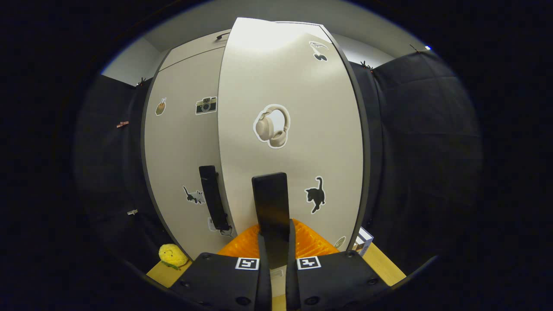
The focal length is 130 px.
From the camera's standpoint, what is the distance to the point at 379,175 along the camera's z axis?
598mm

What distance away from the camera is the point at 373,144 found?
0.609 m

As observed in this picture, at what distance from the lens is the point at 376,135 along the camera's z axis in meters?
0.585

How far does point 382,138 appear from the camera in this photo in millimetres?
553

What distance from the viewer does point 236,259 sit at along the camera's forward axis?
0.065 m

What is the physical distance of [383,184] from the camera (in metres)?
0.574

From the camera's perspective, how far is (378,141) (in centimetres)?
58.3

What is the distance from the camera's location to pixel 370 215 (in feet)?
2.094

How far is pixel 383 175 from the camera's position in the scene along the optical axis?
0.575 meters
